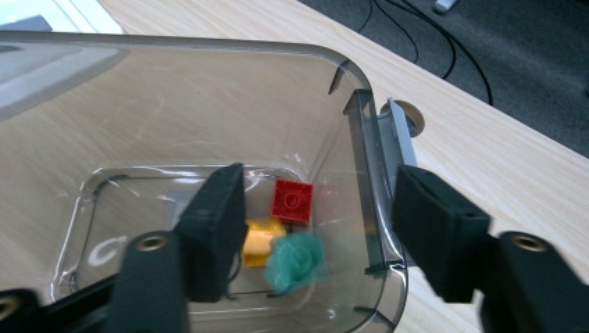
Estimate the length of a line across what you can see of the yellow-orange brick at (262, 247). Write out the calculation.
Real span ≈ 3.9 cm
Endpoints: (259, 266), (268, 218)
Span in pixels = √((268 − 259)² + (266 − 218)²) = 49 px
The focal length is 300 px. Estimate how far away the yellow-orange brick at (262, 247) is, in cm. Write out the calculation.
Distance = focal length × real span ÷ span in pixels = 300 × 3.9 ÷ 49 = 23.9 cm
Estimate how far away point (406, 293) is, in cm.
12.3
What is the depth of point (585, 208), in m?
0.302
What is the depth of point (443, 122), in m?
0.333
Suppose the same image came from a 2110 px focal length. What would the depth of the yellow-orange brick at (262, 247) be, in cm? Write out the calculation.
Distance = focal length × real span ÷ span in pixels = 2110 × 3.9 ÷ 49 = 167.9 cm
